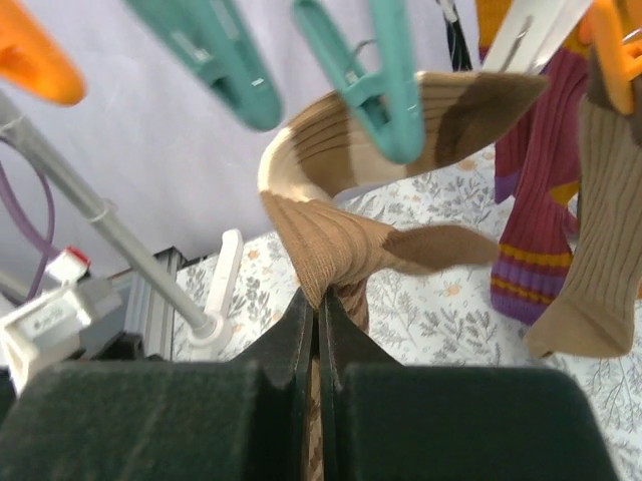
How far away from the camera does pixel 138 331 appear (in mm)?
622

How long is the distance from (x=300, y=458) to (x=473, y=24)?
619 mm

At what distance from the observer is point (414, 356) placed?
44.9 centimetres

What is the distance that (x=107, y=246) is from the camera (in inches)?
27.02

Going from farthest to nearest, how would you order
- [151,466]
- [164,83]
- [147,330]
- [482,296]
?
[147,330], [164,83], [482,296], [151,466]

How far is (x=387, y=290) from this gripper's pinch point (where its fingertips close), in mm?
382

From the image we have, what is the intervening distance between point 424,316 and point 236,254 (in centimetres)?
31.6

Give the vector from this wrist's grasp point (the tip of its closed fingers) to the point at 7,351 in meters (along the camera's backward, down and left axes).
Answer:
(-0.063, 0.039, 0.170)

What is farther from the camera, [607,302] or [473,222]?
[473,222]

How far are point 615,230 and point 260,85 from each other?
206 millimetres

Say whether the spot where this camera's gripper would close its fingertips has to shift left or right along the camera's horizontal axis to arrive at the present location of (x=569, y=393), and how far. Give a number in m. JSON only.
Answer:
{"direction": "right", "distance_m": 0.022}

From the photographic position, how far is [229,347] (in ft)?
1.777

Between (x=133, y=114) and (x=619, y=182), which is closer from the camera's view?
(x=619, y=182)

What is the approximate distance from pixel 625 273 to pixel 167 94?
21.08 inches

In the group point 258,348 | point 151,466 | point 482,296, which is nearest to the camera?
point 151,466

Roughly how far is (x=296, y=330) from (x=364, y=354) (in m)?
0.022

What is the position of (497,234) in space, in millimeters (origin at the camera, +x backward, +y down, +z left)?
(-518, -13, -232)

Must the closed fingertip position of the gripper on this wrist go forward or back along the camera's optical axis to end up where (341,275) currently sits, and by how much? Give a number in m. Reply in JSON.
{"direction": "back", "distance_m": 0.020}

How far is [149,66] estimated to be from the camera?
1.641 feet

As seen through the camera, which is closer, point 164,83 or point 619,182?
point 619,182

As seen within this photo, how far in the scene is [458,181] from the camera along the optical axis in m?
0.604

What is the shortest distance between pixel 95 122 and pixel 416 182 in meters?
0.478

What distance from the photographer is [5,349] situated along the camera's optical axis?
8.39 inches

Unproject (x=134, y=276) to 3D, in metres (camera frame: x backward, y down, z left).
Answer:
(-0.715, 0.057, 0.340)

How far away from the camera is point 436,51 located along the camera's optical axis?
55.7 cm

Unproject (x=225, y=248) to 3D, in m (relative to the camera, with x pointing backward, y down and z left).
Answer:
(-0.647, 0.005, 0.158)

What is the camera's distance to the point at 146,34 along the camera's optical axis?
476 millimetres
